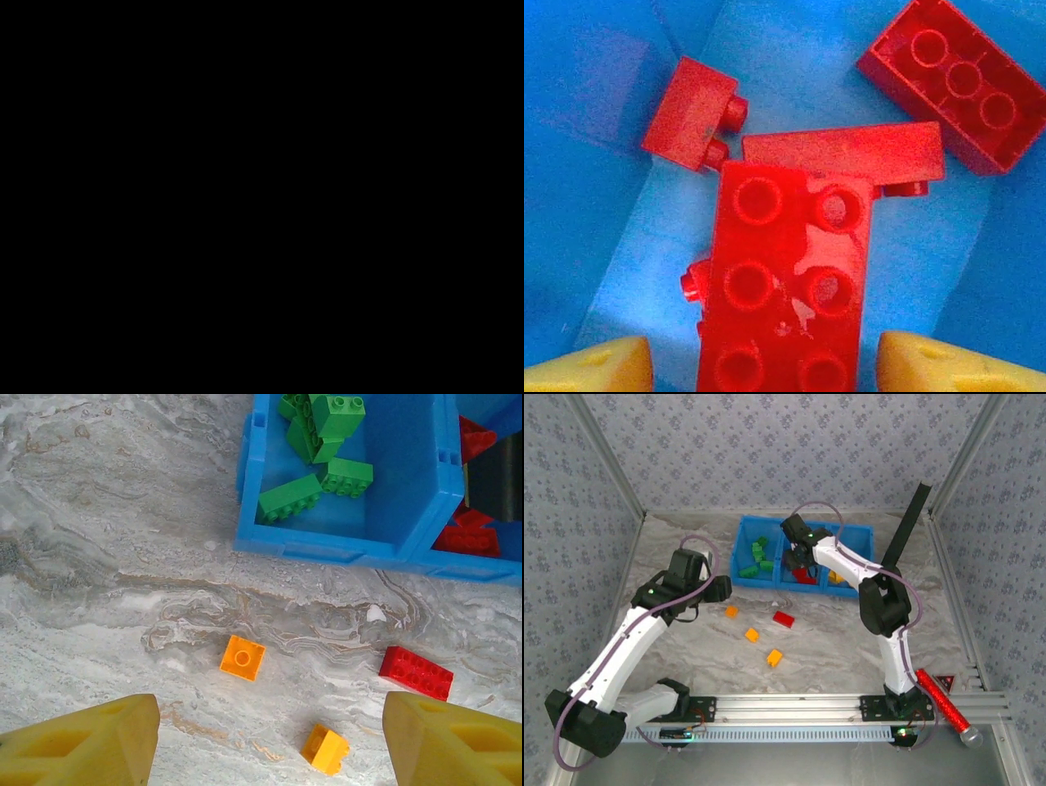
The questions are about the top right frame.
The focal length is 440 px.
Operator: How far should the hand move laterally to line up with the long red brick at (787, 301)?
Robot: 0.4 cm right
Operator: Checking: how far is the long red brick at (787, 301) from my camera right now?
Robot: 8.3 cm
